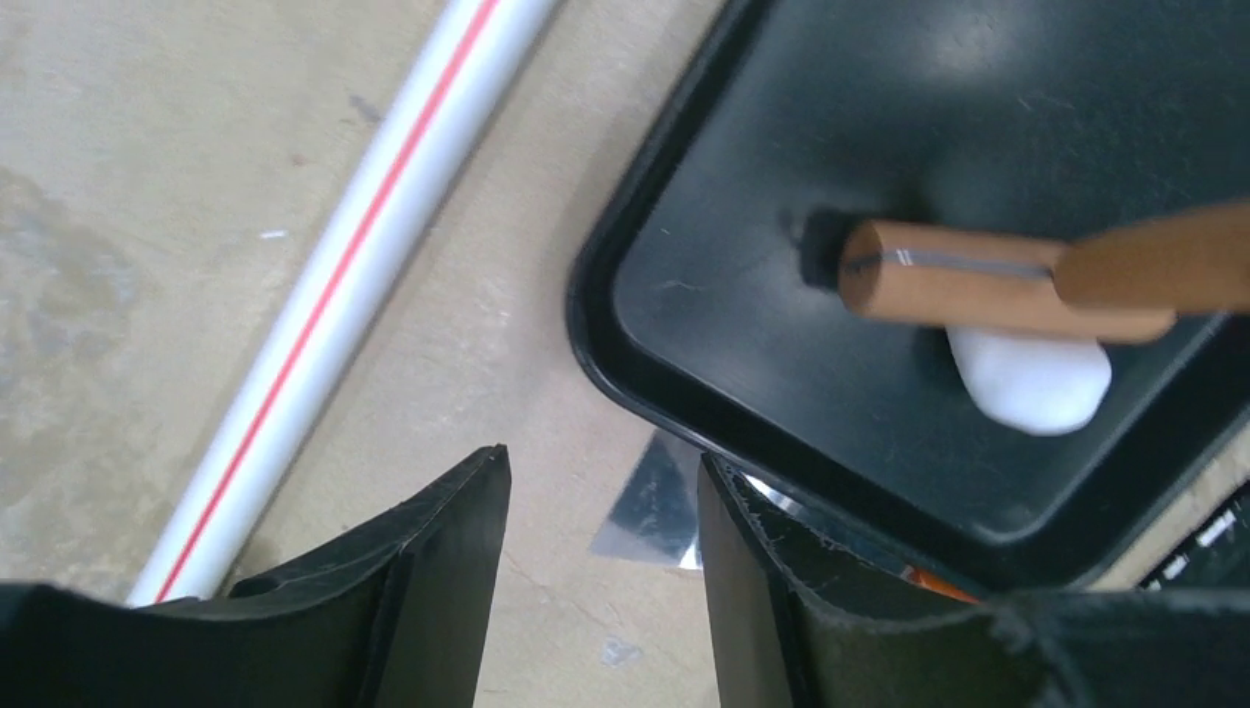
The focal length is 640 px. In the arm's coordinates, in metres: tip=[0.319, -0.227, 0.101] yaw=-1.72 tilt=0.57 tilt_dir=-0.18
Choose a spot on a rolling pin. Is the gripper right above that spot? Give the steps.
Rolling pin: at (1104, 288)
Where the gripper would land: (605, 378)
Gap right in the picture: about 0.131 m
Gap up in the picture: about 0.038 m
Picture right, in the arm's axes = (cos(yaw), sin(yaw)) = (cos(-1.72), sin(-1.72)) = (-0.149, -0.989)
Picture up, in the arm's axes = (-sin(yaw), cos(yaw)) = (0.989, -0.149)
Move = gap right * picture right + gap up * picture up = 0.131 * (-0.149, -0.989) + 0.038 * (0.989, -0.149) = (0.018, -0.135) m
New position = tip + move = (0.319, -0.227) + (0.018, -0.135) = (0.337, -0.362) m
Distance to move = sqrt(0.018^2 + (-0.135)^2) = 0.136 m
Lined up (within 0.02 m)? 0.136 >= 0.02, so no
